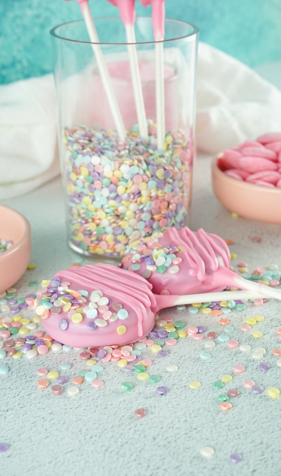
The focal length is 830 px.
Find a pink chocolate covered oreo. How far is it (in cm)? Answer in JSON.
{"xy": [180, 261], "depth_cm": 39.7}
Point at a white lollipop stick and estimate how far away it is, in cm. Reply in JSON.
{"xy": [219, 297], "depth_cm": 39.2}
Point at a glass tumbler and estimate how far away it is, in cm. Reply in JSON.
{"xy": [131, 161], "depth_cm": 41.5}
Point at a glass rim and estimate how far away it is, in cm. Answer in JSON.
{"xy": [137, 42], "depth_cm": 39.9}
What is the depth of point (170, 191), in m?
0.429
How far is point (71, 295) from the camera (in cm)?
37.6
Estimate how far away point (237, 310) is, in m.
0.404
